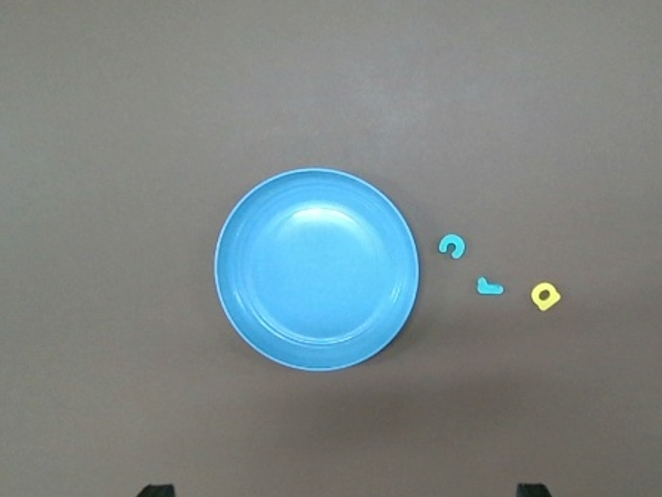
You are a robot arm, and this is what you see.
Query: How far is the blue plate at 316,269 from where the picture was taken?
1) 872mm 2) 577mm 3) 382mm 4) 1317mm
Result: 2)
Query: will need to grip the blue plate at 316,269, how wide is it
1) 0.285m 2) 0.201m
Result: 2)
